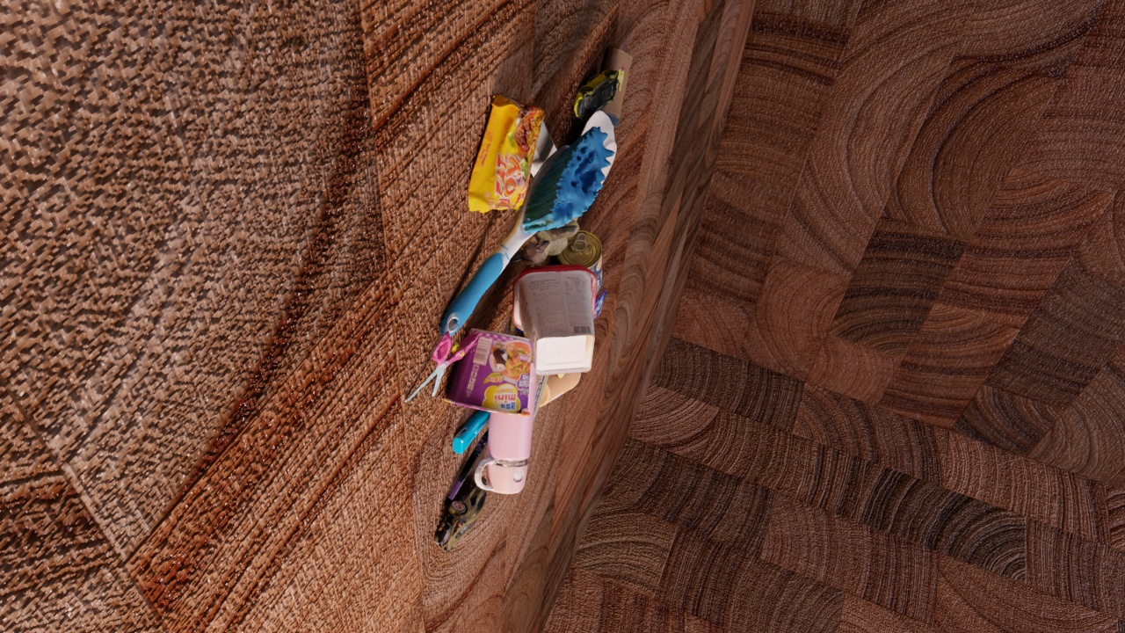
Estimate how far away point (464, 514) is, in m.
1.208
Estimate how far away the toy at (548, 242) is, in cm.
113.3
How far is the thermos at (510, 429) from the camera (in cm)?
119.1
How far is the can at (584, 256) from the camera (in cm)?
135.6
